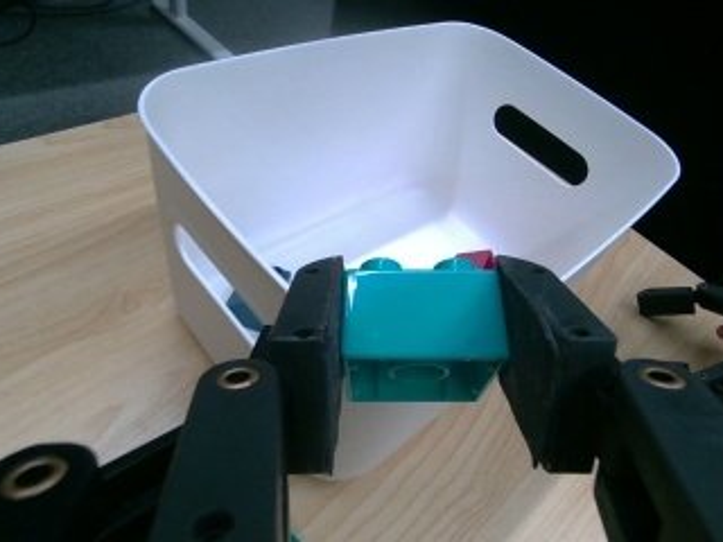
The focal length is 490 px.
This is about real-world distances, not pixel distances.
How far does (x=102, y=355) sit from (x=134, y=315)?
0.03 meters

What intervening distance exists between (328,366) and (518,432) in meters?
0.27

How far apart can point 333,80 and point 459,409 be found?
0.717 ft

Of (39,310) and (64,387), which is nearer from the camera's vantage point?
(64,387)

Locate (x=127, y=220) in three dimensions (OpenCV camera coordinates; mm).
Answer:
(-165, -36, 350)

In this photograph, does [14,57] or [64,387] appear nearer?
[64,387]

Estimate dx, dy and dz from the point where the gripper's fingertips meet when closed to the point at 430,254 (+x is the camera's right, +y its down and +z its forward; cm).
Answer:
(4.3, -2.1, 27.5)

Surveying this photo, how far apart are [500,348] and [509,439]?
0.24 m

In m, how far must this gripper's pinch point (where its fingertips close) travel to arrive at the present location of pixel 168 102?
0.17

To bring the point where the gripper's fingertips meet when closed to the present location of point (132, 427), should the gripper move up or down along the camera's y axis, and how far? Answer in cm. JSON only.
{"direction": "down", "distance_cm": 7.6}

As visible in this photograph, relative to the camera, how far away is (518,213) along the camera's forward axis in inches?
14.87

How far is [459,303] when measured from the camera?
0.10 meters

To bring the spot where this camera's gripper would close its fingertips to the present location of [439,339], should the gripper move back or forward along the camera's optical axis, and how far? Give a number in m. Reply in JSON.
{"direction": "back", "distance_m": 0.020}

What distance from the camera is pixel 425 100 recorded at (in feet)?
1.20

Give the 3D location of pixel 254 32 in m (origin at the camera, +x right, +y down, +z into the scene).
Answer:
(-0.410, -0.915, 1.884)

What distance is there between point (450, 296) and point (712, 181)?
733 mm

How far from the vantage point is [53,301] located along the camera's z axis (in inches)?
11.71

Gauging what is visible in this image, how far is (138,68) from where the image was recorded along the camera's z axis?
61.26 inches

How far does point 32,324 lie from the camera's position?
0.29m

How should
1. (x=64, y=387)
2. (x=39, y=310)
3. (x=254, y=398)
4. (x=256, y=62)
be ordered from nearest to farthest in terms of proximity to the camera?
1. (x=254, y=398)
2. (x=256, y=62)
3. (x=64, y=387)
4. (x=39, y=310)

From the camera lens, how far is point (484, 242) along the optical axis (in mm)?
406

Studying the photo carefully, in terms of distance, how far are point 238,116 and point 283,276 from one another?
113mm

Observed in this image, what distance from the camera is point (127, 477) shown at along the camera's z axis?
6.3cm

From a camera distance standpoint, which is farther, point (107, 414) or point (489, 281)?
point (107, 414)

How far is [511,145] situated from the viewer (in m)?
0.36

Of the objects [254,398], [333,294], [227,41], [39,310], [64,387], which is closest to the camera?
[254,398]

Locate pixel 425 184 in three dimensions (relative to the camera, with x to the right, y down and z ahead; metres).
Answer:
(0.055, -0.074, 0.419)
